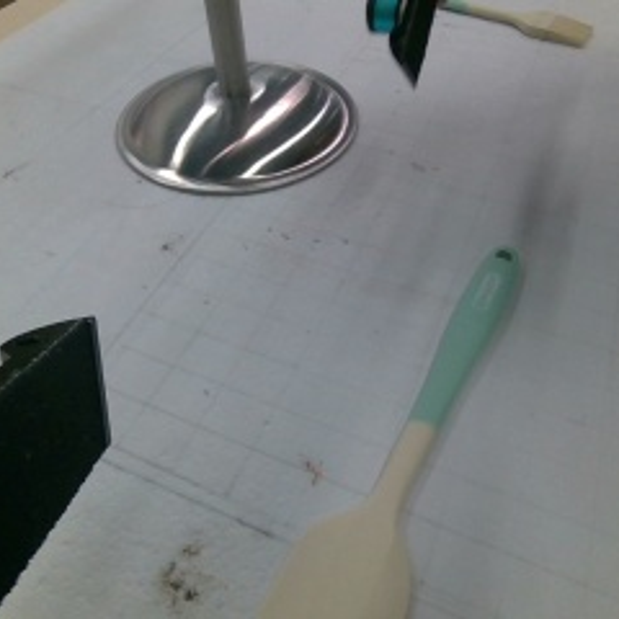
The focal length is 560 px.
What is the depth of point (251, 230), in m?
0.28
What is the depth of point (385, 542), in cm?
18.5
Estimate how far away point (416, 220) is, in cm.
28.8
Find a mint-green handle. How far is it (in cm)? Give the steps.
Position in the image: (486, 300)
Edges: (446, 325), (483, 347)
Apparent size = sqrt((483 - 446)**2 + (347 - 325)**2) = 43 px
True size ~ 1.8 cm
Depth = focal length * true size / apparent size = 560 * 1.8 / 43 = 23.4 cm
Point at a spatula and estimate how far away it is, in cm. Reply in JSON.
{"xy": [346, 573], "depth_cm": 17.9}
